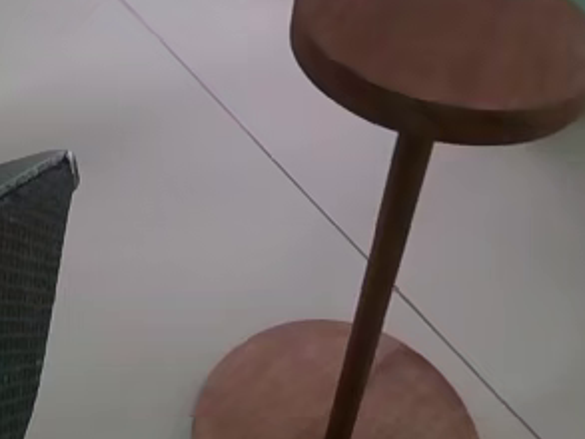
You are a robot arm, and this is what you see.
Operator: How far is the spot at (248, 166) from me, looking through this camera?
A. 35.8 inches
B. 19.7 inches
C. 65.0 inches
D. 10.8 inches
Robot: B
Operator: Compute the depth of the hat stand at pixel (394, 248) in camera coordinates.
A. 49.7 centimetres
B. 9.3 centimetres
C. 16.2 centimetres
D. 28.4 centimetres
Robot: D
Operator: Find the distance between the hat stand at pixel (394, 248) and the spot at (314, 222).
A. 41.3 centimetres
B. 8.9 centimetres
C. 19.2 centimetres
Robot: C
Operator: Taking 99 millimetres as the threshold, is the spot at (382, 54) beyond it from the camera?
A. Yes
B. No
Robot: A
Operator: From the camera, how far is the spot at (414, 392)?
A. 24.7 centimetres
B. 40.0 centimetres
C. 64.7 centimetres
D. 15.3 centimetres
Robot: B
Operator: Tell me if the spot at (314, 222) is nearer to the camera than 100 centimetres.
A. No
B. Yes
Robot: B
